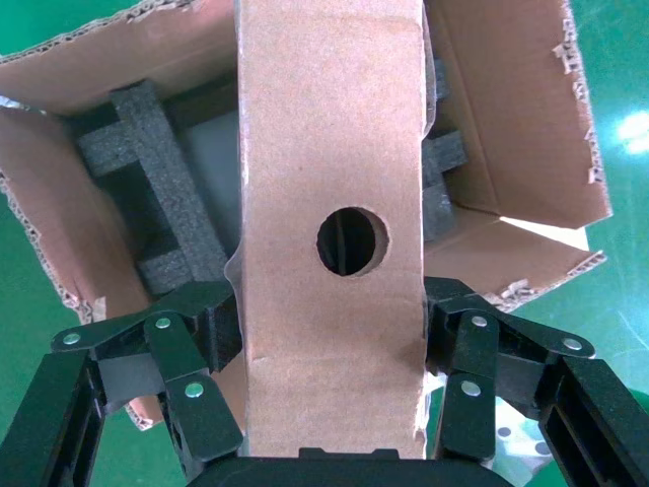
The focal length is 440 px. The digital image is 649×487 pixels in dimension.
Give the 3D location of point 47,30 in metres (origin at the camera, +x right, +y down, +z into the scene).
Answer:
(-0.306, -0.234, 0.469)

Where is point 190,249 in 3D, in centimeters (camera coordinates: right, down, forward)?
(-14.2, 0.6, 46.0)

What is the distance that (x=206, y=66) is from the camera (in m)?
0.434

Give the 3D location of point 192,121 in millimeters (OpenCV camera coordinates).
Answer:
(-159, -146, 521)

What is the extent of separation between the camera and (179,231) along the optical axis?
45.7 cm

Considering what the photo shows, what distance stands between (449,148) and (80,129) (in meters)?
0.398

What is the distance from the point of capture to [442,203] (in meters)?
0.520

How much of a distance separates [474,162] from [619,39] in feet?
0.957

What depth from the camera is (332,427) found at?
12.4cm

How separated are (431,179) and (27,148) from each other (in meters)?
0.392

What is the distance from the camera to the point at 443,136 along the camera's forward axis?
507 mm

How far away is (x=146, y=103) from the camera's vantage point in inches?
16.62

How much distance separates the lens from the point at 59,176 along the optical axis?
0.361 metres

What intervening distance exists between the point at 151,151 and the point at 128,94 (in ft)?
0.186

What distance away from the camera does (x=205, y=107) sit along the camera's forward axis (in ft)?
1.713

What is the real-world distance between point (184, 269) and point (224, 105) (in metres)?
0.205

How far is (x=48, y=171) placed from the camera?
1.130 feet
